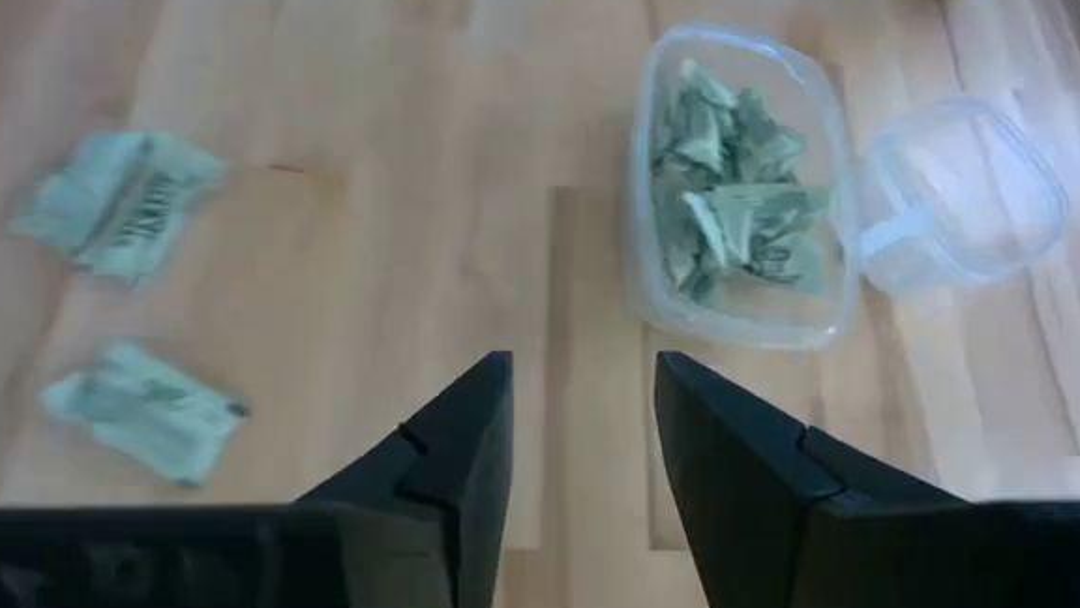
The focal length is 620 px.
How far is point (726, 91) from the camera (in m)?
0.288
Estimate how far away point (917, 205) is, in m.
0.264
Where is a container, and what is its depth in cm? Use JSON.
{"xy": [929, 216], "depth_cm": 26.3}
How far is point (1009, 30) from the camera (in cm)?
41.4
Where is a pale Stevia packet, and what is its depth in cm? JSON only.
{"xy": [150, 411], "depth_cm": 20.5}
